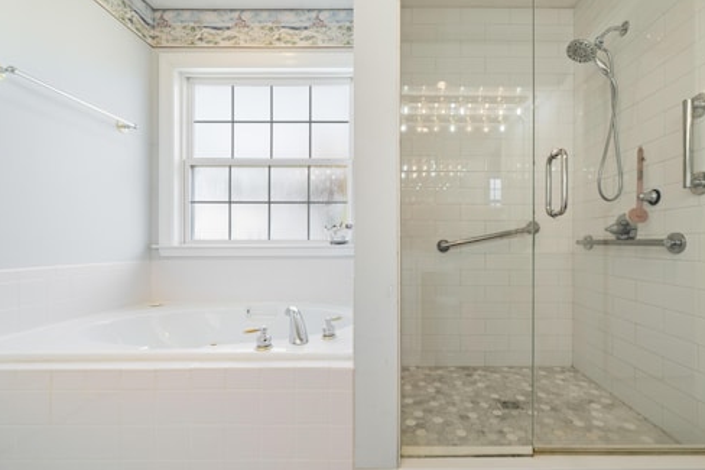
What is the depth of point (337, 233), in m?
2.268
